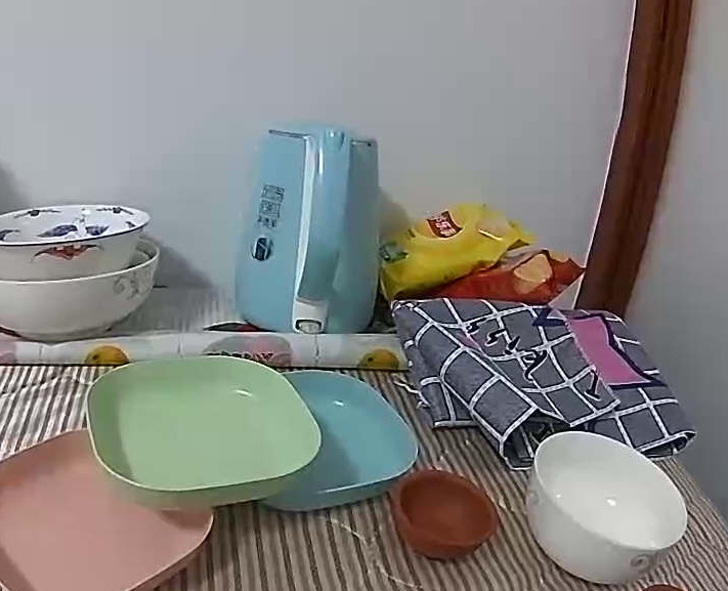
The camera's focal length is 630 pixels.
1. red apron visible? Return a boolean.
False
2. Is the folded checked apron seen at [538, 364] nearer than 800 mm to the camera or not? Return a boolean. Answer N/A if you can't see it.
True
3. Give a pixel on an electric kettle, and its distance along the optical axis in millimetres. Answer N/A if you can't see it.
[312, 230], 525 mm
